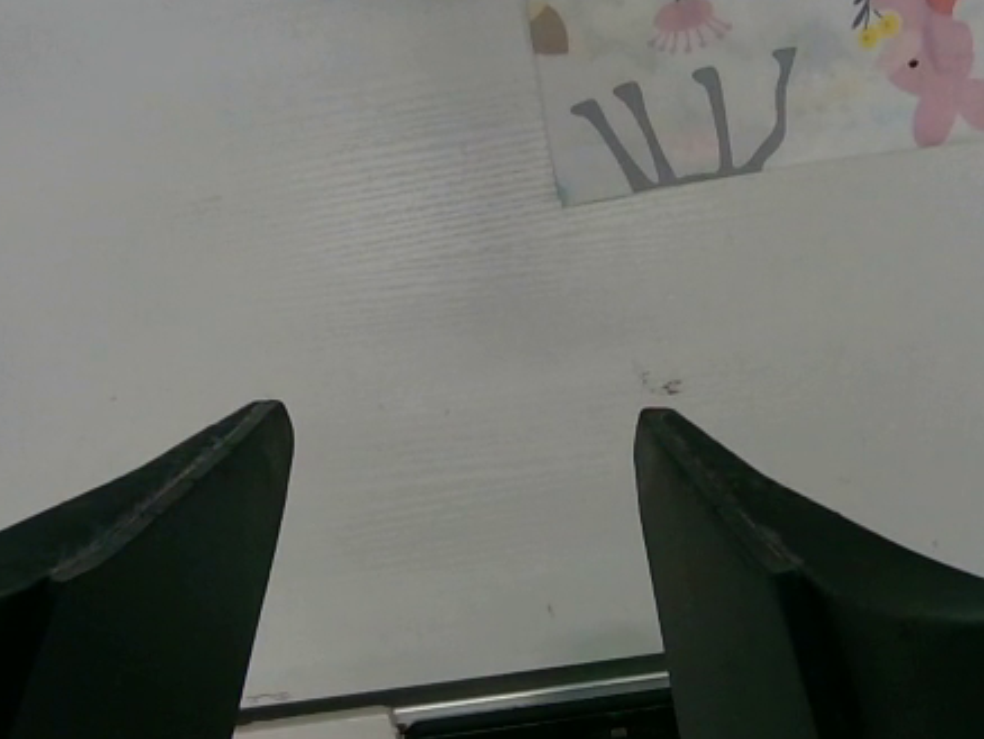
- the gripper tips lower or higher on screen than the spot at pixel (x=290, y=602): higher
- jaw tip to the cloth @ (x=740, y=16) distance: 7.3in
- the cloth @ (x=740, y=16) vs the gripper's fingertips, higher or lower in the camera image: higher
